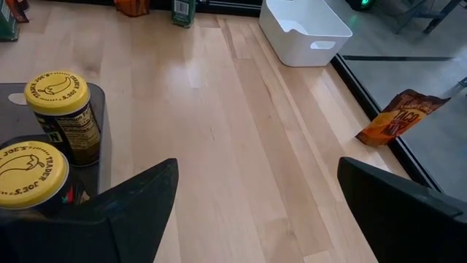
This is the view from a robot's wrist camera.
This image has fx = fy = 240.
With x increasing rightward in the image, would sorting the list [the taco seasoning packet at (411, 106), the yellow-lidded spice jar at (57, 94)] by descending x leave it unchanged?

yes

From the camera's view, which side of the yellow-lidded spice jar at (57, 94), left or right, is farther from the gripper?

left

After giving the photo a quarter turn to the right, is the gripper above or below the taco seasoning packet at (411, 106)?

above

